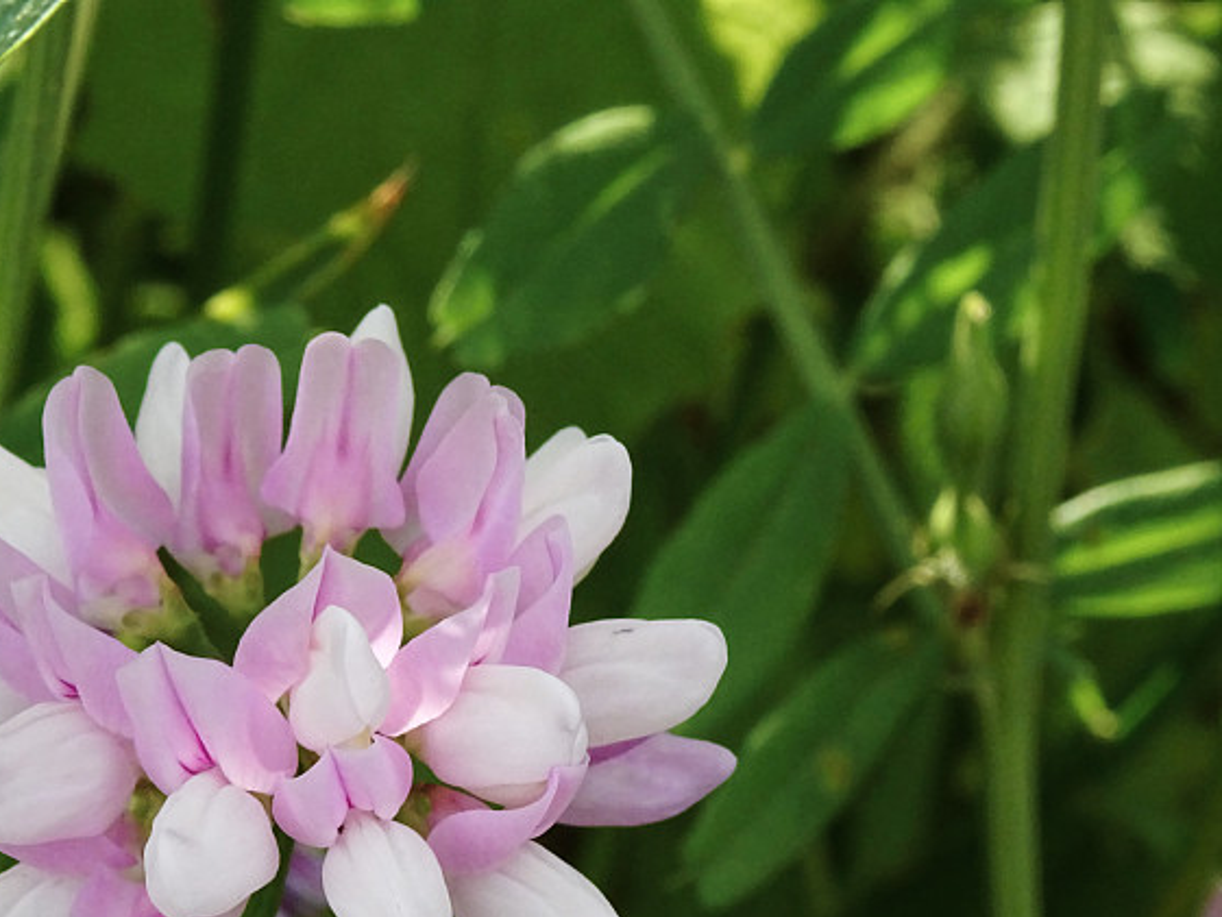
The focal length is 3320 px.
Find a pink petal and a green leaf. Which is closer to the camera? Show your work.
Pink petal: pixel (345, 443), depth ≈ 12.6 cm
Green leaf: pixel (756, 549), depth ≈ 16.8 cm
Depths: 12.6 < 16.8
Closer to the camera: pink petal
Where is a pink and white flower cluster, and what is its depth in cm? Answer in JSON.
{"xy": [299, 689], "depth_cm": 11.9}
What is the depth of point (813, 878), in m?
0.217
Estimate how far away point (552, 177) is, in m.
0.174
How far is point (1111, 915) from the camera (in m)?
0.218
